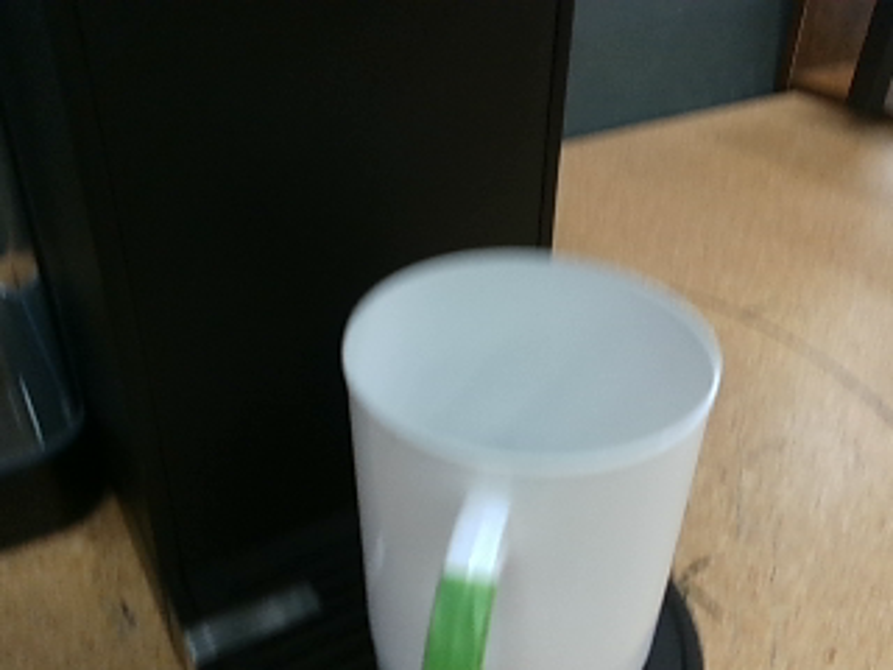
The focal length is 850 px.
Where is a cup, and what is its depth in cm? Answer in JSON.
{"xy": [528, 420], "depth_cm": 20.7}
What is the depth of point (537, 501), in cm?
13.8
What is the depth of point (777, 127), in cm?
65.4
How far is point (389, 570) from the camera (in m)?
0.164
